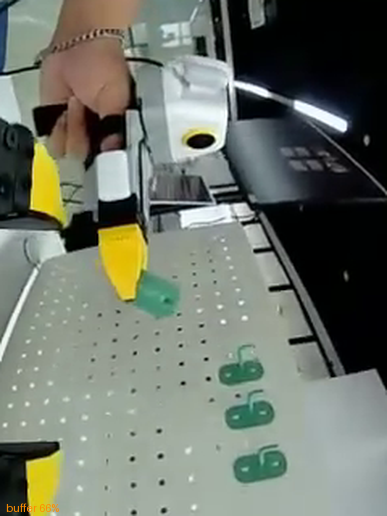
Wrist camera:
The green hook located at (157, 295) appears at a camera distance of 224 millimetres.
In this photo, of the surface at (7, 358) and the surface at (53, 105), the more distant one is the surface at (7, 358).
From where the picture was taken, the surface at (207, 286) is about 449 millimetres away.
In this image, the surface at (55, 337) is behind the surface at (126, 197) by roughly 191 millimetres.
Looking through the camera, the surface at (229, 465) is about 243 millimetres away.
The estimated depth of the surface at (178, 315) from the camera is 413 millimetres.
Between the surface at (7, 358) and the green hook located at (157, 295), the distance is 296 millimetres.
